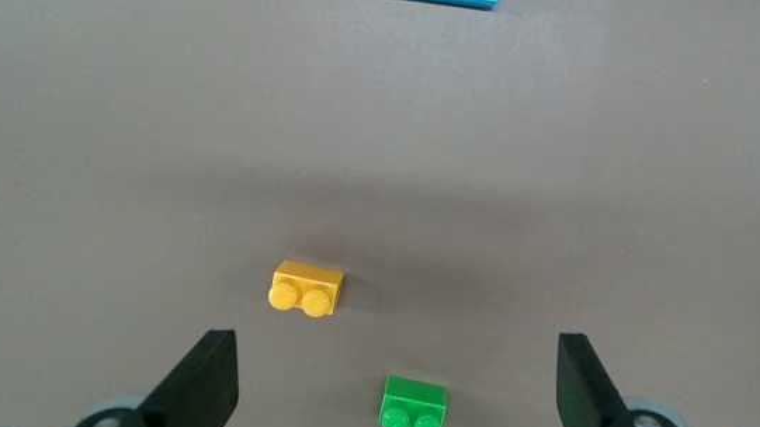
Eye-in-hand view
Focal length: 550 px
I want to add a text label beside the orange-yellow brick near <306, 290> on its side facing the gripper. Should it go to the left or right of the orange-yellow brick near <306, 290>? Right
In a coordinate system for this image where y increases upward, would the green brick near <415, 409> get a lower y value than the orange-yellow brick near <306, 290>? Yes
